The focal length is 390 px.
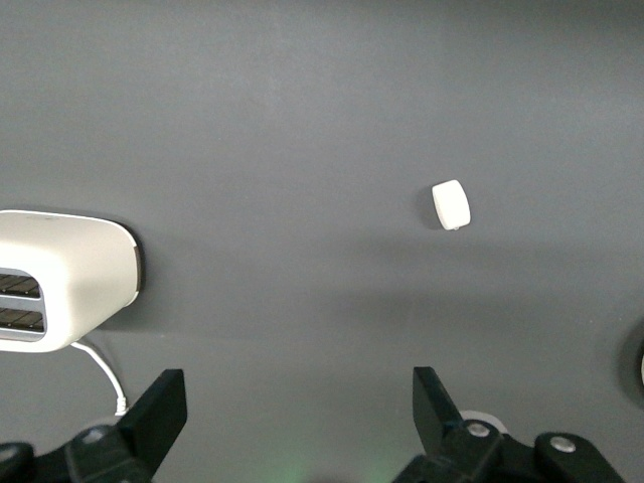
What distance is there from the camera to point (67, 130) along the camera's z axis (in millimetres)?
533

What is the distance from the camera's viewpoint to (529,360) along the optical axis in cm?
58.2

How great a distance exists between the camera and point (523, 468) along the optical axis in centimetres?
9.9

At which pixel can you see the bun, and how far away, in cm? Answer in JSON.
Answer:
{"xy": [452, 204], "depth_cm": 49.4}

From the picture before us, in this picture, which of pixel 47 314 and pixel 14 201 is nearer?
pixel 47 314

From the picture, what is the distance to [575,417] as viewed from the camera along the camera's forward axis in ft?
1.977

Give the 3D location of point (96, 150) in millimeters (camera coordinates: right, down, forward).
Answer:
(-318, -133, 538)

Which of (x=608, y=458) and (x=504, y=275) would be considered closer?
(x=504, y=275)

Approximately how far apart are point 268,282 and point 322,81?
287 mm

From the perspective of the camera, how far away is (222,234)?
0.559 meters

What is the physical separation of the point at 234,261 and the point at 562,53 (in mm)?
505

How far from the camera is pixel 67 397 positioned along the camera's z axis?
648 millimetres

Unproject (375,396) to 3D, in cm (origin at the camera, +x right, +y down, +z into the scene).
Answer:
(8.0, 23.8, 61.4)

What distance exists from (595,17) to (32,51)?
0.708 metres

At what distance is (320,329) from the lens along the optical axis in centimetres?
58.9

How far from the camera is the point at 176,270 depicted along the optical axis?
57.7 centimetres

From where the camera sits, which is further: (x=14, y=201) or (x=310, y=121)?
(x=14, y=201)

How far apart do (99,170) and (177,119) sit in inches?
5.44
